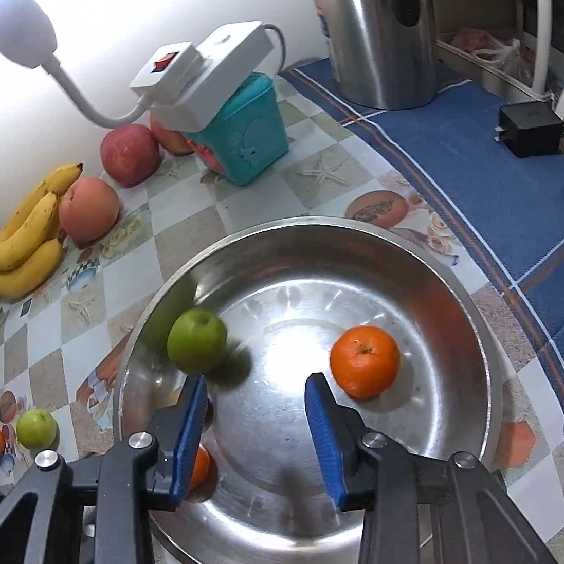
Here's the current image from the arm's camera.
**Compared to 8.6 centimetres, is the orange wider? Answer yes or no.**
no

